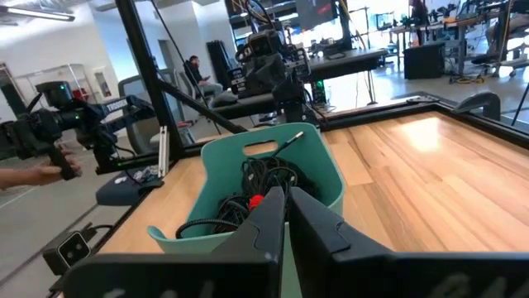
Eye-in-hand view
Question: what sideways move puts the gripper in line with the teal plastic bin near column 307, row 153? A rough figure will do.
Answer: right: 0.06 metres

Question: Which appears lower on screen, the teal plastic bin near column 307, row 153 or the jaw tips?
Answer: the jaw tips

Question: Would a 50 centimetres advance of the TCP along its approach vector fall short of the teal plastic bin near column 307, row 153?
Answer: no

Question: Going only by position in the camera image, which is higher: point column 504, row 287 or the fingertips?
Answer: the fingertips

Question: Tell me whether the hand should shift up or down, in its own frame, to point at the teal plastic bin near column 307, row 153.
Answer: down

